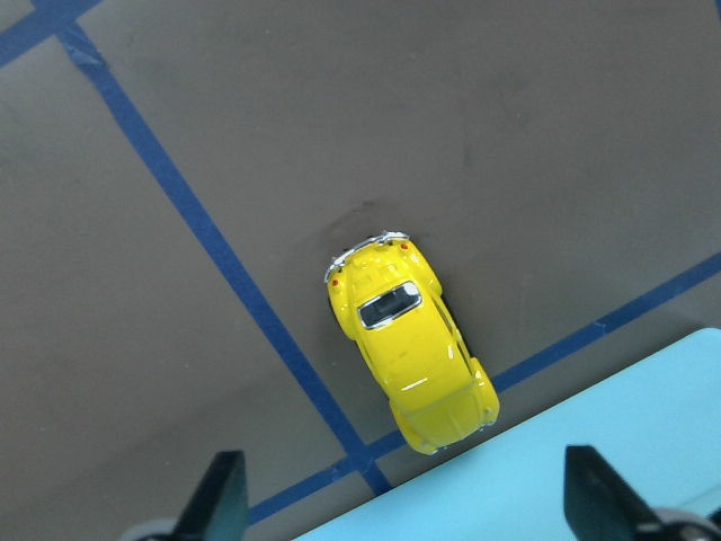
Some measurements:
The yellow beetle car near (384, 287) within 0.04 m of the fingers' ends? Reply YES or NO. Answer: NO
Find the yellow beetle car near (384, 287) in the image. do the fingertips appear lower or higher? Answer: lower
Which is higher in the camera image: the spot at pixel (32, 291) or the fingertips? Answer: the spot at pixel (32, 291)
